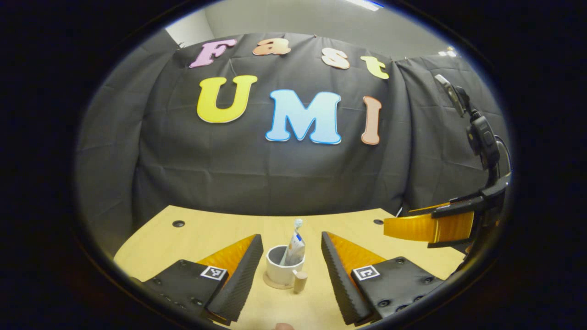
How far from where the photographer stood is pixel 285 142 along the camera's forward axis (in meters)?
0.881

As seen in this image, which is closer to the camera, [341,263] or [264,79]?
[341,263]

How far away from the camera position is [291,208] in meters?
0.950

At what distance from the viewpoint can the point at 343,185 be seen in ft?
3.254

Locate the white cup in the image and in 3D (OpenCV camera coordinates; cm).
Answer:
(279, 268), at (-3.4, 29.7, 29.3)

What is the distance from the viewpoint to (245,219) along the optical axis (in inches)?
28.83

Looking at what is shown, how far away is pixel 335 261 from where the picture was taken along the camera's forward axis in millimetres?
89

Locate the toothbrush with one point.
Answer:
(297, 225)

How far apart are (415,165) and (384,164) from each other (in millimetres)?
297

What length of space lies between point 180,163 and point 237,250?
983 mm

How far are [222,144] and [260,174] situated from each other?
0.323m

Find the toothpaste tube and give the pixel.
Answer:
(295,250)

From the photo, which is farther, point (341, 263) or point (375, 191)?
point (375, 191)

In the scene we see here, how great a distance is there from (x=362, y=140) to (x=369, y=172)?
0.284 m

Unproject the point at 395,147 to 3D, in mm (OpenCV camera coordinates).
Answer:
(815, -178, 953)

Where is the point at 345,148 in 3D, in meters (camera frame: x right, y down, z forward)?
(0.360, -0.143, 0.955)

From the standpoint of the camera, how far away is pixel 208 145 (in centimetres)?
79.8

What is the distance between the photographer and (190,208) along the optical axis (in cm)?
82.6

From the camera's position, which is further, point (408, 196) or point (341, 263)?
point (408, 196)

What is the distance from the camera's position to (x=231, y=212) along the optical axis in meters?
0.890

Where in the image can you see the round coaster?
(270, 283)
